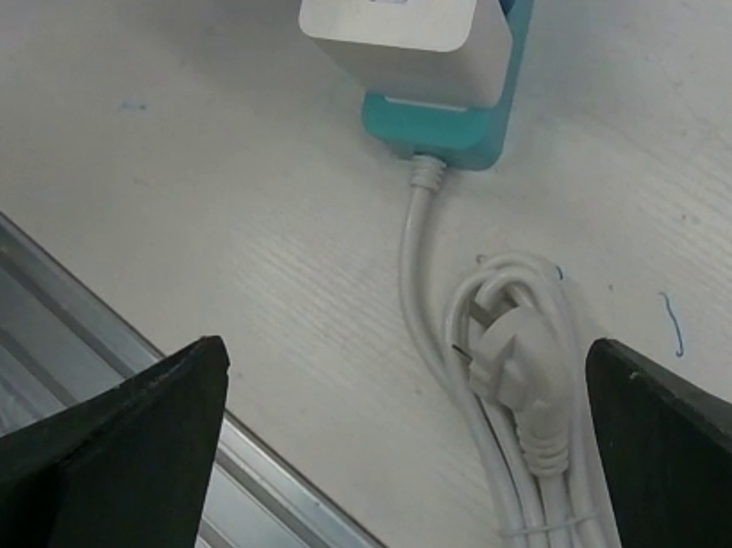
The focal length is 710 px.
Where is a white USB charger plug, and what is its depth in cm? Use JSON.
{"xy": [407, 16], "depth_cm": 20.1}
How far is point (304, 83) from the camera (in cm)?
30.6
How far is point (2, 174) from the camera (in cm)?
35.4
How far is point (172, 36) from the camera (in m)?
0.33
